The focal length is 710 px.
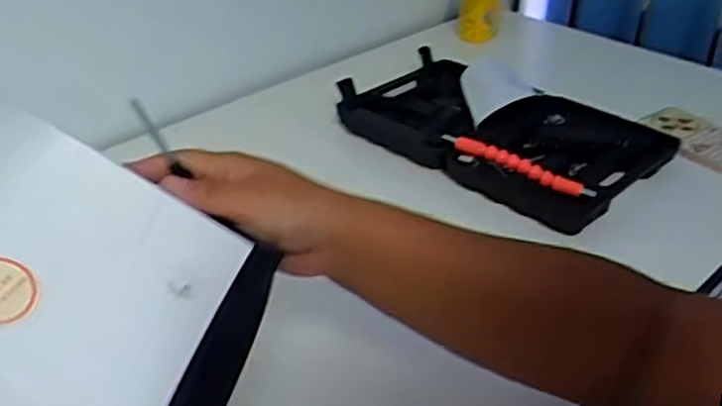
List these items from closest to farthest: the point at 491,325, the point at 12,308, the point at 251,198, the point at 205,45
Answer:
the point at 12,308, the point at 251,198, the point at 491,325, the point at 205,45

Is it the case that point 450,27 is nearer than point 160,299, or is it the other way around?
point 160,299

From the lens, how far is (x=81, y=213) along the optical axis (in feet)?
1.155

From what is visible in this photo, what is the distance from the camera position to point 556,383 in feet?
1.502

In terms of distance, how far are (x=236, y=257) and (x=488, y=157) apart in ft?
1.452

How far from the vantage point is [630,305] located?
45.5cm

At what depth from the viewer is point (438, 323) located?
450 mm

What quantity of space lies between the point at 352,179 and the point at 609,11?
82.0cm

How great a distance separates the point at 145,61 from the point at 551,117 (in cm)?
69.7

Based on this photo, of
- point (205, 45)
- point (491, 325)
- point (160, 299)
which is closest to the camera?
point (160, 299)

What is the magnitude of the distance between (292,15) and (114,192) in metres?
0.819

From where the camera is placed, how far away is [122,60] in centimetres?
117.8

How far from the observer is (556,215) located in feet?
2.335

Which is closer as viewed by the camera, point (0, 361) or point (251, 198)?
point (0, 361)

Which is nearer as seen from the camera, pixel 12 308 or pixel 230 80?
pixel 12 308

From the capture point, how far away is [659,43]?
3.706ft

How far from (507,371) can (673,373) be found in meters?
0.106

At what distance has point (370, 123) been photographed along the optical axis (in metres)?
0.870

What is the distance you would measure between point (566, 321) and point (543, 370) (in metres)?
0.036

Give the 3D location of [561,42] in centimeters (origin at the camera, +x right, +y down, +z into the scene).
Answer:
(34.7, -27.8, 122.5)

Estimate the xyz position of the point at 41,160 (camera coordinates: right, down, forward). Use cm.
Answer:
(-15.5, -2.0, 34.4)

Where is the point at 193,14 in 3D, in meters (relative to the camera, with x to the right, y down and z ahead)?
(-0.247, -0.280, 1.050)

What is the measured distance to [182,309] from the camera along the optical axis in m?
0.363
